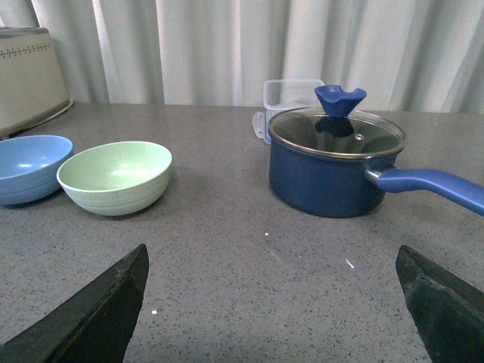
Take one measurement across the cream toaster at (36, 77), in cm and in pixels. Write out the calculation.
Actual size ~ 21.2 cm
Opposite edges: (36, 28), (36, 124)
Size in pixels = 124 - 28 = 96 px
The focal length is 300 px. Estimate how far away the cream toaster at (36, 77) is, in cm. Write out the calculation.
Depth = focal length * actual size / size in pixels = 300 * 21.2 / 96 = 66.2 cm
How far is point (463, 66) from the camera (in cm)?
68.9
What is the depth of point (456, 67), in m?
0.687
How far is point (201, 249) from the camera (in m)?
0.326
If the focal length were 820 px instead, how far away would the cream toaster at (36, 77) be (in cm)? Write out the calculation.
Depth = focal length * actual size / size in pixels = 820 * 21.2 / 96 = 181.1 cm
